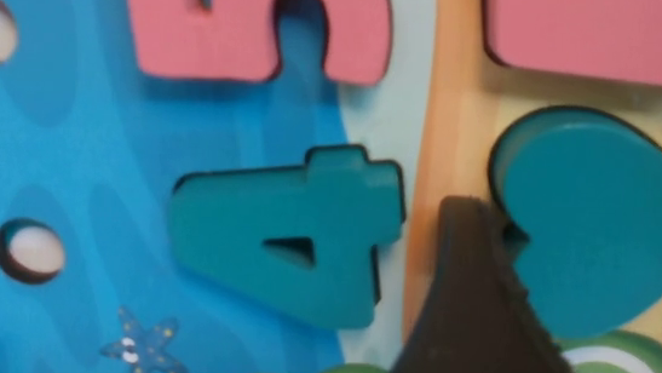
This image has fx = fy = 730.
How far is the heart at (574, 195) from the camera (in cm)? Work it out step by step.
Physical span ≈ 3.7 cm
Edges: (517, 121), (656, 301)
Span in the image = √((656 − 517)² + (301 − 121)²) = 227 px
Distance from the camera = focal length × physical span / span in the image = 730 × 3.7 / 227 = 11.9 cm
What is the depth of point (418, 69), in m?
0.115
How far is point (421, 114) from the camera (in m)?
0.117
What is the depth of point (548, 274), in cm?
11.8
